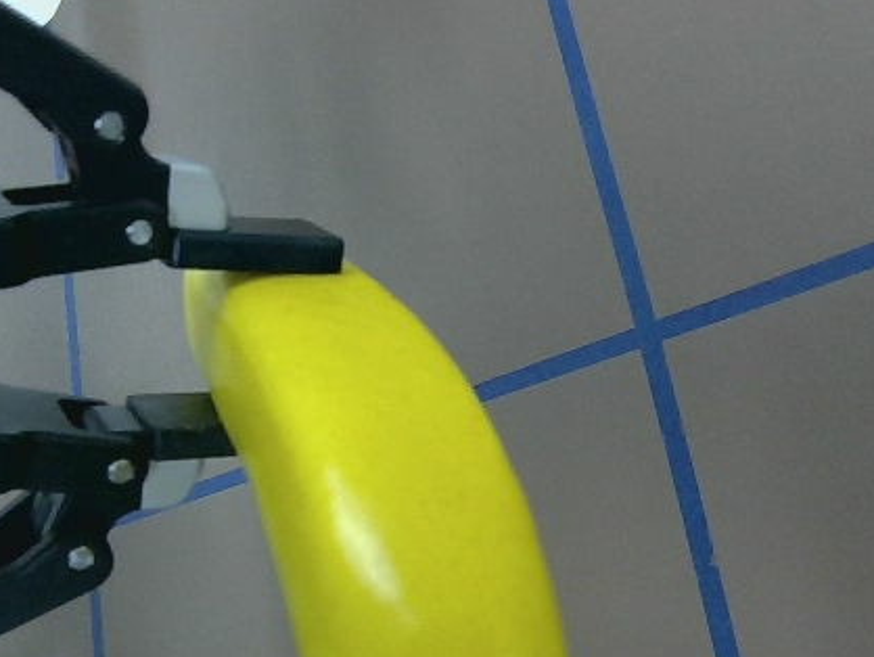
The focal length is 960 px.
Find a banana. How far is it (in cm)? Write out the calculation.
Position in the image: (410, 563)
Edges: (290, 610), (538, 542)
Apparent size = √((538 − 290)² + (610 − 542)²) = 257 px
Actual size ≈ 4.0 cm
Depth = focal length × actual size ÷ apparent size = 960 × 4.0 ÷ 257 = 14.9 cm
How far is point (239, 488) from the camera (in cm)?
57.1
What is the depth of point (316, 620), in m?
0.14
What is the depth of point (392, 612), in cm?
13.5
